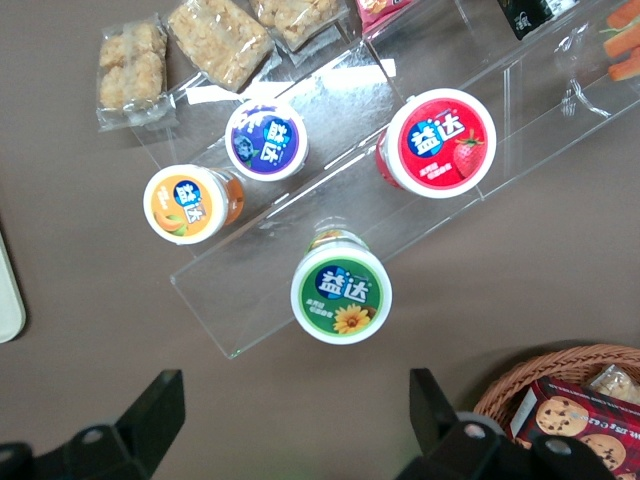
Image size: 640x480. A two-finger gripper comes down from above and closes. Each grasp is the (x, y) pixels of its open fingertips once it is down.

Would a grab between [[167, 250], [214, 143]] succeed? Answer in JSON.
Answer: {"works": true}

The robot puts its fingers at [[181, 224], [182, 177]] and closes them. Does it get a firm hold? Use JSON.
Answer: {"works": false, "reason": "too_narrow"}

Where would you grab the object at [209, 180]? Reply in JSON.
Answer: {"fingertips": [[187, 153], [209, 251]]}

